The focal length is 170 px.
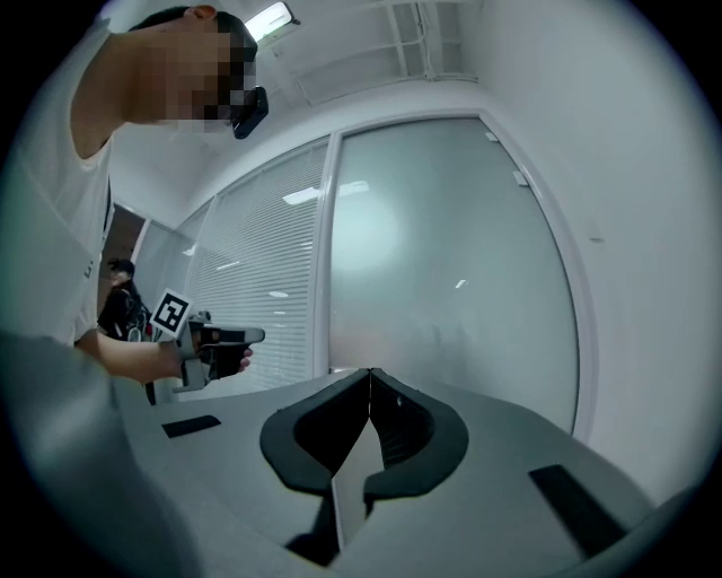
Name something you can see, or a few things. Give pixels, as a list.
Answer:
- door (451,260)

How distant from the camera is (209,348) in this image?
0.771 feet

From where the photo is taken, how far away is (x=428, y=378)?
0.45m
